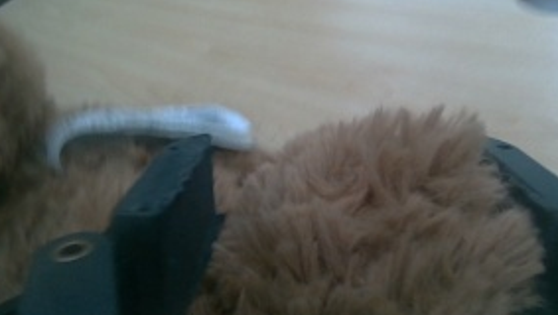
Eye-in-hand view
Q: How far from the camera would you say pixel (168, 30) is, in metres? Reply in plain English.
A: The z-distance from the camera to pixel (168, 30) is 0.380 m.
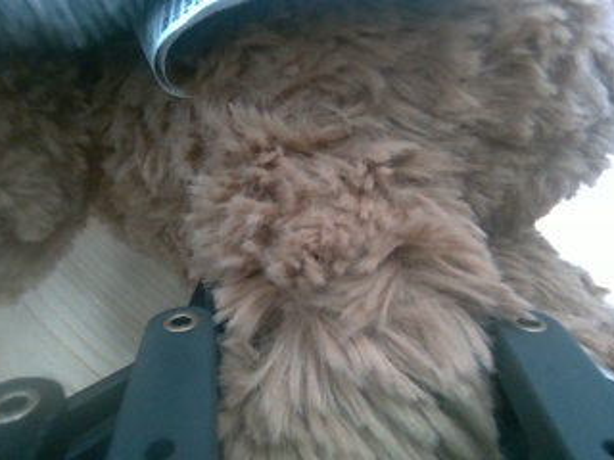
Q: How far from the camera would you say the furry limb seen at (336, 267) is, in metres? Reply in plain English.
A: The z-distance from the camera to the furry limb seen at (336, 267) is 0.069 m.
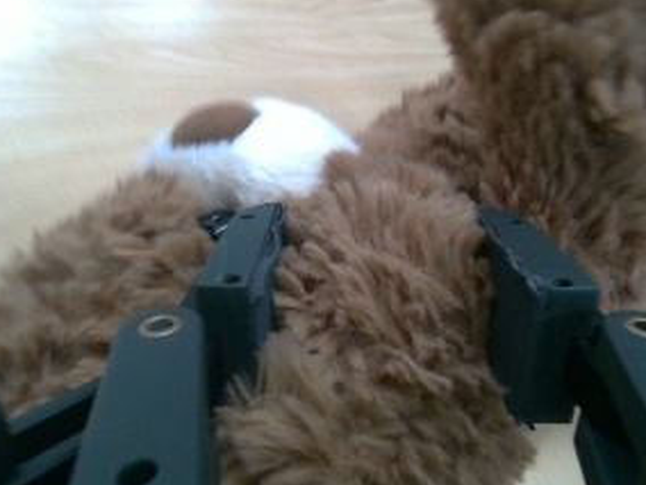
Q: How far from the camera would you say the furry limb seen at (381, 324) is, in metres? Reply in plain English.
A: The z-distance from the camera to the furry limb seen at (381, 324) is 0.089 m.
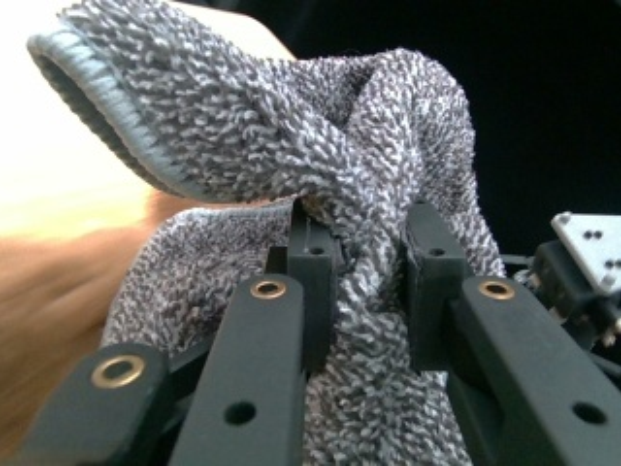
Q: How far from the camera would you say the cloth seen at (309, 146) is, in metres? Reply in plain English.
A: The z-distance from the camera to the cloth seen at (309, 146) is 0.088 m.
